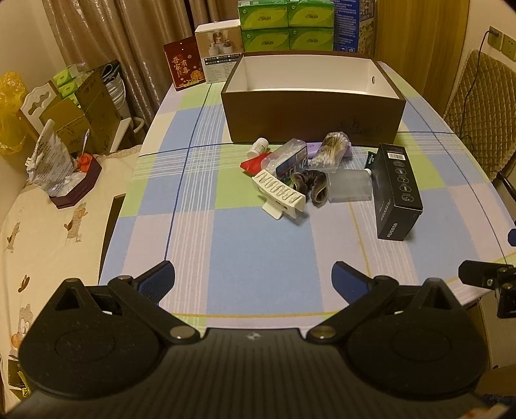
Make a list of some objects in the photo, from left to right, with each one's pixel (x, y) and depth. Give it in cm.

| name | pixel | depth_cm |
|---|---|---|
| brown open box | [97, 112] | 102.9 |
| red packet | [184, 60] | 60.5 |
| white bottle | [213, 51] | 59.4 |
| white product box | [220, 44] | 57.7 |
| red packet | [252, 167] | 40.9 |
| green tissue pack | [253, 14] | 50.0 |
| white bottle | [261, 145] | 44.2 |
| green tissue pack | [274, 39] | 56.8 |
| brown open box | [280, 97] | 38.4 |
| clear plastic container | [291, 157] | 36.9 |
| green tissue pack | [312, 13] | 49.1 |
| green tissue pack | [321, 39] | 55.9 |
| clear plastic container | [343, 185] | 35.6 |
| blue box | [354, 31] | 51.8 |
| black box | [398, 204] | 25.8 |

